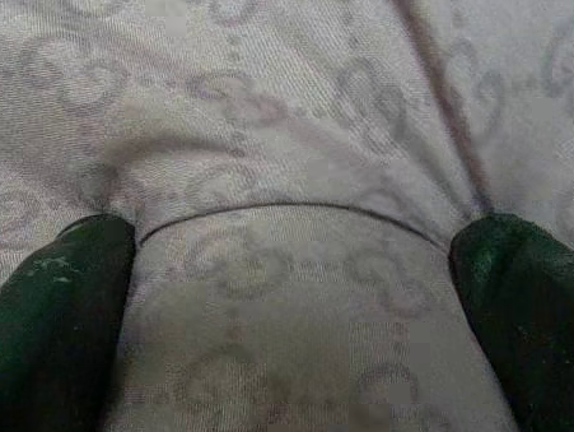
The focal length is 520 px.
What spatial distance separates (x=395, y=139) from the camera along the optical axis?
83 millimetres

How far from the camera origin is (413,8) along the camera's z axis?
74 mm

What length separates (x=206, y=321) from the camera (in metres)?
0.071

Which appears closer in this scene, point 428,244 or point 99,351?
point 99,351

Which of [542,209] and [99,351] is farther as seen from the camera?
[542,209]

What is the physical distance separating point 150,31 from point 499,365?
0.069m

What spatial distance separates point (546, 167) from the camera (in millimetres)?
89

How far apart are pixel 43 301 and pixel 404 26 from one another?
61 mm

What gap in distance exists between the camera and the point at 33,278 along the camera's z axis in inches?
2.61

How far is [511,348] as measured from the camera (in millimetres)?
72

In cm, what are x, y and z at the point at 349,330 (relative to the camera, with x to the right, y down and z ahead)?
(0.8, 1.5, 6.9)

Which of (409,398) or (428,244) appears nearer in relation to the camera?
(409,398)

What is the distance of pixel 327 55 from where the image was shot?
75 millimetres

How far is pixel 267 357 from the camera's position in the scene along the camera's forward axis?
6.6 cm

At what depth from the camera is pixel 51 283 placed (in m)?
0.066

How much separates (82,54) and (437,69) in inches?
2.11

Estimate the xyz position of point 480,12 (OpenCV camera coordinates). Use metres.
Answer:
(0.030, -0.031, 0.080)

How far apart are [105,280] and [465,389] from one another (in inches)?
2.05

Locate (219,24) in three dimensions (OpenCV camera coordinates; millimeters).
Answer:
(-10, -27, 74)

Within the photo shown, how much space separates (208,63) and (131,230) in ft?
0.105
